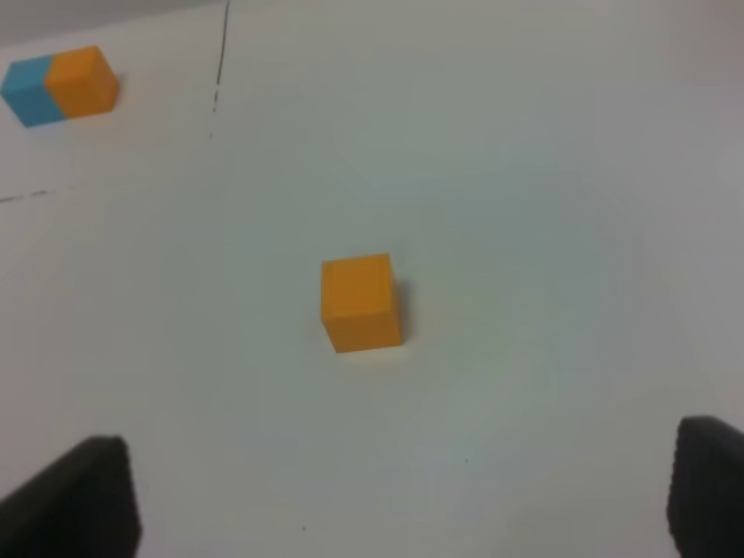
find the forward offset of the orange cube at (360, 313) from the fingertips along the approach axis Ignoring sideways offset, the orange cube at (360, 313) is ahead of the fingertips along the gripper's pointing direction by 0.198 m.
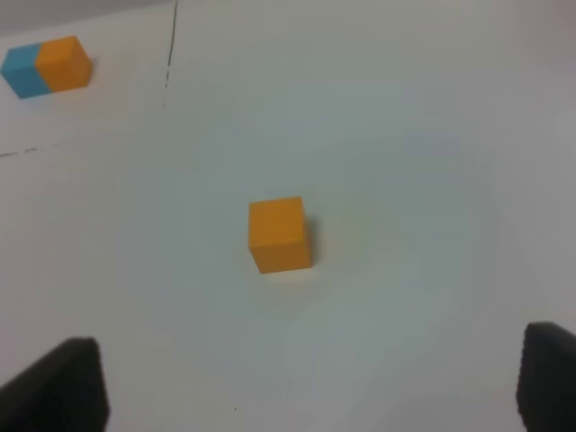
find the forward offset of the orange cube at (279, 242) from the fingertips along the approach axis Ignoring sideways offset, the orange cube at (279, 242) is ahead of the fingertips along the gripper's pointing direction by 0.198 m.
